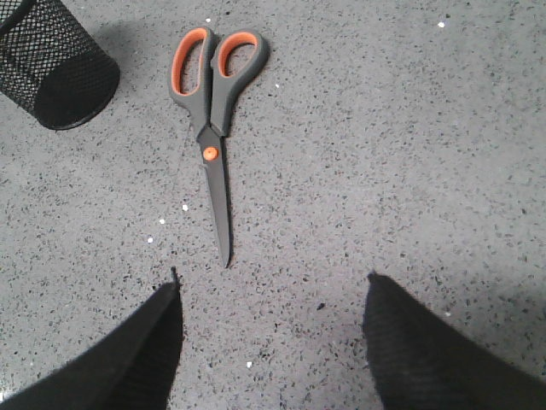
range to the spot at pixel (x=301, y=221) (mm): 255
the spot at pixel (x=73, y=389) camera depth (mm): 67
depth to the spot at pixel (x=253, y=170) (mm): 281
